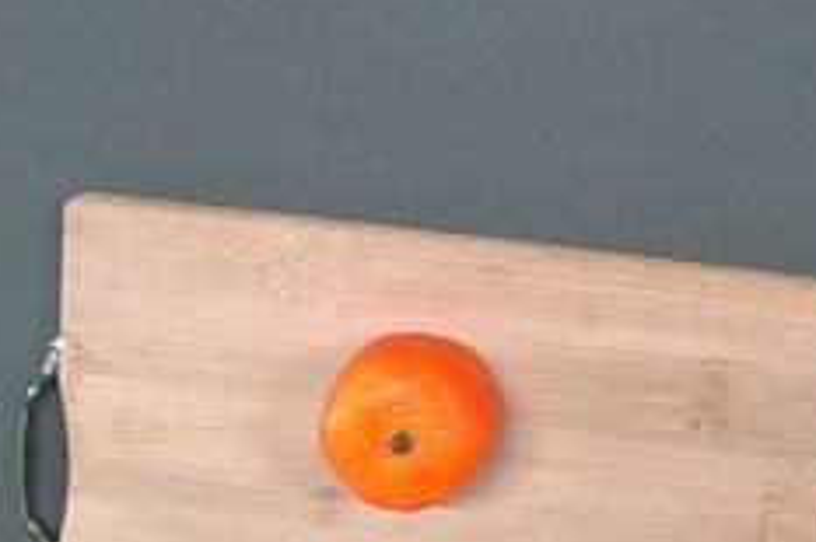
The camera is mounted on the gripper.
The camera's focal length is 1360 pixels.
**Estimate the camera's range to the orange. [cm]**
50.9 cm

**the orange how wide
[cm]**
6.3 cm

